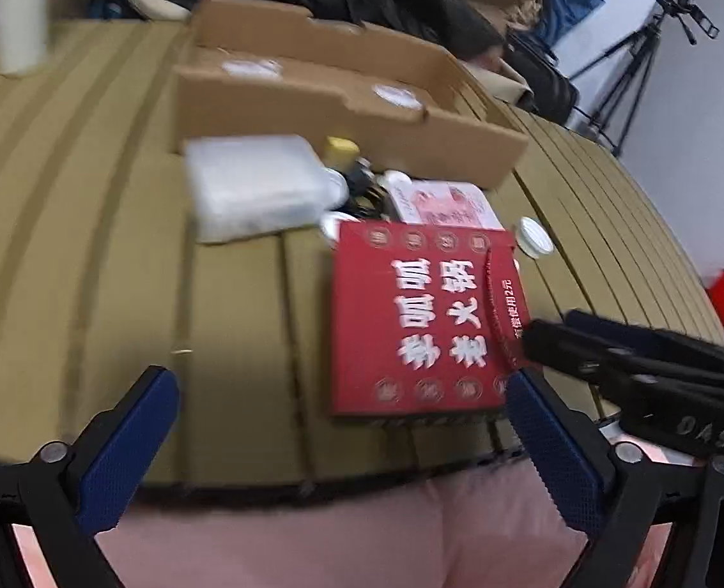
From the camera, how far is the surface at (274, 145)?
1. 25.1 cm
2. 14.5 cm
1
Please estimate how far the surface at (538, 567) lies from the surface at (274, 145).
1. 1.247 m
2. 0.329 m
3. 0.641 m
2
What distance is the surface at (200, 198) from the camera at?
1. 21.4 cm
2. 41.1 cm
1
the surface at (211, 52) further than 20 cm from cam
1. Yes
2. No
1
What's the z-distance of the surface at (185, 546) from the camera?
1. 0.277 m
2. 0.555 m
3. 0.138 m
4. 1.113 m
3
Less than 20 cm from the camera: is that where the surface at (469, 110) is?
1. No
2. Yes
1
